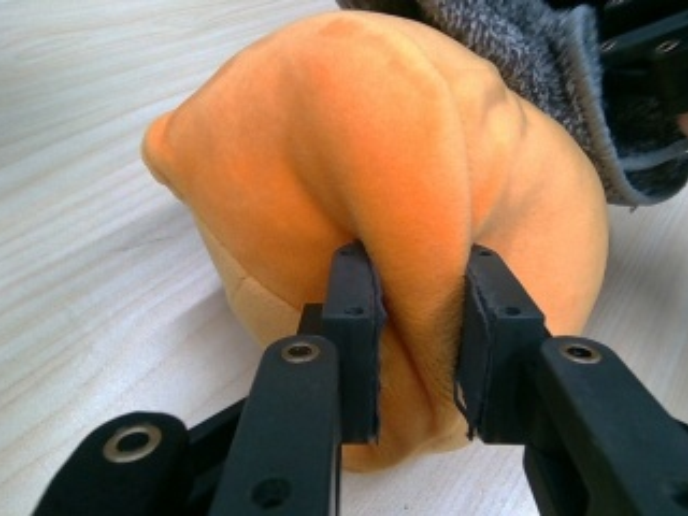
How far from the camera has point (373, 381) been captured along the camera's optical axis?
0.080 m

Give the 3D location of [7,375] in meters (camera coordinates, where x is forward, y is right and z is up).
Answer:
(0.146, -0.101, -0.035)

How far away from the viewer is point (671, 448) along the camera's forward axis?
0.050m

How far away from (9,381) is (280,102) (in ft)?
0.397

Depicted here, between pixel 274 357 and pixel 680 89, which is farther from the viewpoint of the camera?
pixel 680 89

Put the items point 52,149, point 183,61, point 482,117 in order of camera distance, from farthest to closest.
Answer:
point 183,61, point 52,149, point 482,117

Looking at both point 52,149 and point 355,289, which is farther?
point 52,149

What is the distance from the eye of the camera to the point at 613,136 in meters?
0.157

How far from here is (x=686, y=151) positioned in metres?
0.161

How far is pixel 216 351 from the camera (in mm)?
162

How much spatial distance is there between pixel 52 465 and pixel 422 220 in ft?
0.408

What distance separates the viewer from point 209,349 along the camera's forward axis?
16.3 cm

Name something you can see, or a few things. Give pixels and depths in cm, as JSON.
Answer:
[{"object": "cloth", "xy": [551, 74], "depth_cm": 14.2}, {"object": "orange cushion", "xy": [368, 183], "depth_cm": 9.0}]

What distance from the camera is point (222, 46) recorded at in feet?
0.910

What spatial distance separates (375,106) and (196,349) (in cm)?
11.0

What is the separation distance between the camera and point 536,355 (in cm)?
7.2

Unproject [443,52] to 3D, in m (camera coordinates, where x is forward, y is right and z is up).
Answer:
(0.104, 0.023, 0.046)

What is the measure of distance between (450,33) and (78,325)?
0.501 ft
